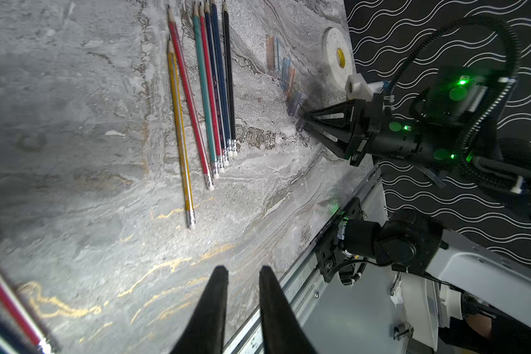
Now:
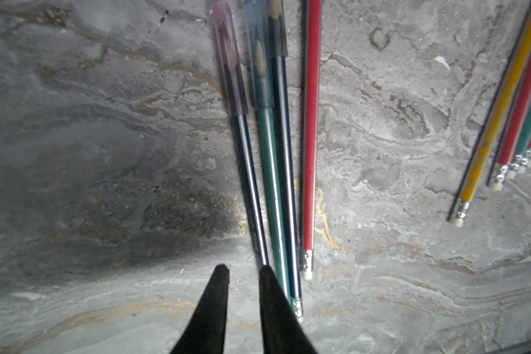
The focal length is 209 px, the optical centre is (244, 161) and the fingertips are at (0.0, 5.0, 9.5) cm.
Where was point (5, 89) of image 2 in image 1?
out of view
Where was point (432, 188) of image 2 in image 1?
[161, 214]
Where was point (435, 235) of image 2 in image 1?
[186, 242]
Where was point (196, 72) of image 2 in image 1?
out of view
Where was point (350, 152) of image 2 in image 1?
[53, 236]
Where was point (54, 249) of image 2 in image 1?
out of view
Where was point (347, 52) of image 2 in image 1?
out of view
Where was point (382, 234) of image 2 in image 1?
[133, 272]
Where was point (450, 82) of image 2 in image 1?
[131, 143]
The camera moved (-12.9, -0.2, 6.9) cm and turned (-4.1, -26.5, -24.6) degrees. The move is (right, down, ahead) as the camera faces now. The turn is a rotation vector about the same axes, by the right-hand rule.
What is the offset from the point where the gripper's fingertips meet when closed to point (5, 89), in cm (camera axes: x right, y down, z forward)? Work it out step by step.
Same point in image 1: out of view, so can't triangulate
Depth ≈ 8.8 cm
Right of the camera = (x − centre x) × depth ÷ focal length = (5 − 244) × 8.8 ÷ 209 = -10.1 cm
Down from the camera = (y − centre y) × depth ÷ focal length = (89 − 161) × 8.8 ÷ 209 = -3.0 cm
Offset = (right, down, depth) − fingertips = (-10.1, -3.0, 8.8) − (0.0, 5.0, 9.5) = (-10.1, -8.0, -0.7) cm
If I closed now, would that point be between the fingertips? no
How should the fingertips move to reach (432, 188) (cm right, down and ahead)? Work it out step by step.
Same point in image 1: (161, 214)
Lens distortion: small
With the camera's turn undone = (161, 214) rotated by (4.1, 26.5, 24.6) degrees = (249, 179)
Parallax in x = 249 − 432 = -183 px
Pixels from centre = 249 − 244 = 5 px
Depth = (focal length × move right − pixels from centre × move ahead) ÷ parallax = (209 × (-12.9) − 5 × 6.9) ÷ (-183) = (-2696.1 − 34.5) ÷ (-183) = -2730.6 ÷ (-183) = 14.9 cm
Right of the camera ≈ 13.5 cm
Down from the camera ≈ 1.8 cm
Offset = (right, down, depth) − fingertips = (13.5, 1.8, 14.9) − (0.0, 5.0, 9.5) = (13.5, -3.2, 5.4) cm
If I closed now, would that point be between the fingertips? no
